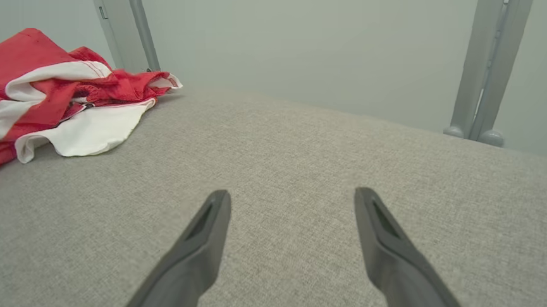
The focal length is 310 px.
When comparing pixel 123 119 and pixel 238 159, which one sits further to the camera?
pixel 123 119

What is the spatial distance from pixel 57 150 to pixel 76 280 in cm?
18.4

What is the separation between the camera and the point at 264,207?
21.5cm

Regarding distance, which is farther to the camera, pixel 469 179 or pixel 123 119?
pixel 123 119

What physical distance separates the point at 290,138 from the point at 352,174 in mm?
85

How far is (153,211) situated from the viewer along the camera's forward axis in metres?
0.224

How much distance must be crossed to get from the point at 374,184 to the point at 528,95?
0.458m

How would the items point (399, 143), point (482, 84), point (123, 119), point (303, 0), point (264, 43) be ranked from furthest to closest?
point (264, 43), point (303, 0), point (482, 84), point (123, 119), point (399, 143)

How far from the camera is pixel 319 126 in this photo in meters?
0.335

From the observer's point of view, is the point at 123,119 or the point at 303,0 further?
the point at 303,0

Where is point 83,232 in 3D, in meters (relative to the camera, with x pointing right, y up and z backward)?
(-0.133, -0.055, -0.215)

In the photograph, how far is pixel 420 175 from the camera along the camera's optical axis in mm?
235

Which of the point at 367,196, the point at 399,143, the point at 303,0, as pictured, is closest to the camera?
the point at 367,196

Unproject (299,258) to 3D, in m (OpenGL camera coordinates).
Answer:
(0.015, -0.060, -0.173)

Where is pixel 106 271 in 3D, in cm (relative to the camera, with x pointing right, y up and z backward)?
(-9.9, -7.1, -18.1)

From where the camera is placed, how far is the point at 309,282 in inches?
6.24

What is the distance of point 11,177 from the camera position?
30.0 cm

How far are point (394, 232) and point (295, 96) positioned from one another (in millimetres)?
735

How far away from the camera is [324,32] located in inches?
26.71

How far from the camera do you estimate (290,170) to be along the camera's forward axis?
0.253 metres

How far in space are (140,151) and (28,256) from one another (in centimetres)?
13.1

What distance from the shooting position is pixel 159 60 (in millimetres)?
1124

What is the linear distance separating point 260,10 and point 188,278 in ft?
2.553
